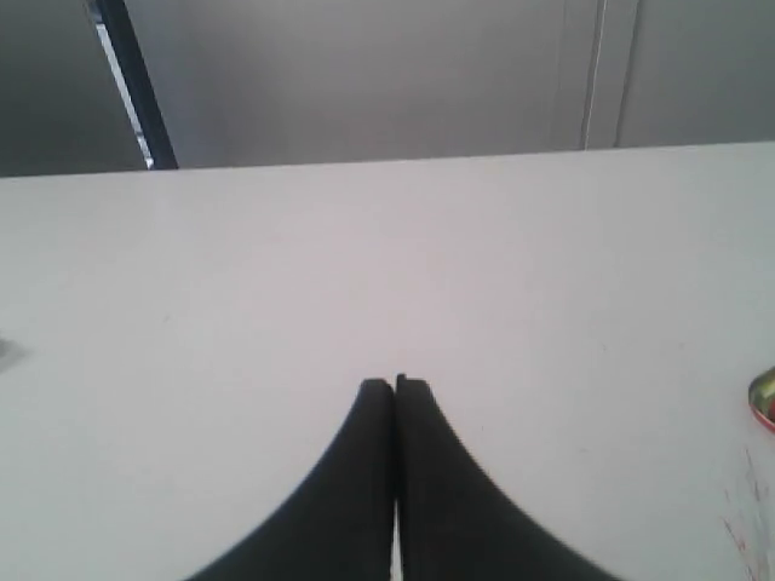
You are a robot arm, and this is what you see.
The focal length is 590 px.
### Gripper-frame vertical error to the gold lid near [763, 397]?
Down: 15.1 cm.

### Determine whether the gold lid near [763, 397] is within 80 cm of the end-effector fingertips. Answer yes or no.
Yes.

